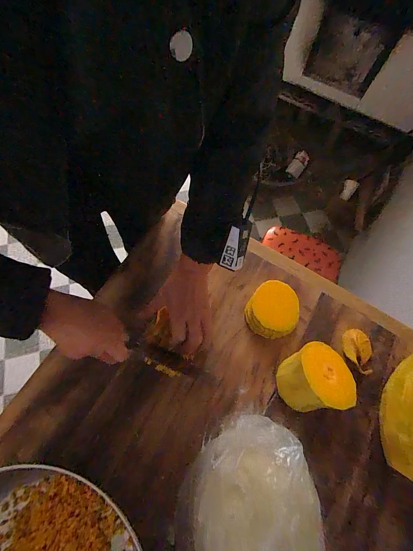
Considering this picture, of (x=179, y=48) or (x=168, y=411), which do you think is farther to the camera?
(x=168, y=411)

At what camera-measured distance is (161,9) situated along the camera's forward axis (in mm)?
301

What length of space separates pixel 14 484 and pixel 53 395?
116mm

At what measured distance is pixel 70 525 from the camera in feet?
1.075

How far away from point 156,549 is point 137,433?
5.08 inches

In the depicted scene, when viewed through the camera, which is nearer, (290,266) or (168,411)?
(168,411)

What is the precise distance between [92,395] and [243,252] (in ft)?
1.072

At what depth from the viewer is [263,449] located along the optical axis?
0.331m

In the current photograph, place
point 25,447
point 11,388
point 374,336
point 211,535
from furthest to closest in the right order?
point 11,388 → point 374,336 → point 25,447 → point 211,535

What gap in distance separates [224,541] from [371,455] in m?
0.250

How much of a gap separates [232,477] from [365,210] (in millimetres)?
458

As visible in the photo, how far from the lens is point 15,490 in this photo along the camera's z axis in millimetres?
355

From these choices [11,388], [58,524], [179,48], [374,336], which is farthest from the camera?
[11,388]

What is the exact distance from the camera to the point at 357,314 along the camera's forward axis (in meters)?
0.453

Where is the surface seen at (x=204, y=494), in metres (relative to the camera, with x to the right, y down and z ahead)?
(-0.003, 0.274, 0.318)

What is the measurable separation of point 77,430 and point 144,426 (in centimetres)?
9.9

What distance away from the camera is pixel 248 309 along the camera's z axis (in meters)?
0.440

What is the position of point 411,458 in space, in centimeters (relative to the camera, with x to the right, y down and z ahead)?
(25.0, 22.2, 30.6)

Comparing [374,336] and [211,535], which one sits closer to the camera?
[211,535]

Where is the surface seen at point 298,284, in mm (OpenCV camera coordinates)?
(172, 17, 465)

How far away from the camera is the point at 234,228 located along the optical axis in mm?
318

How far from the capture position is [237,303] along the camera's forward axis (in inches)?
17.89

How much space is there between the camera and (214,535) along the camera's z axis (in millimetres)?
287
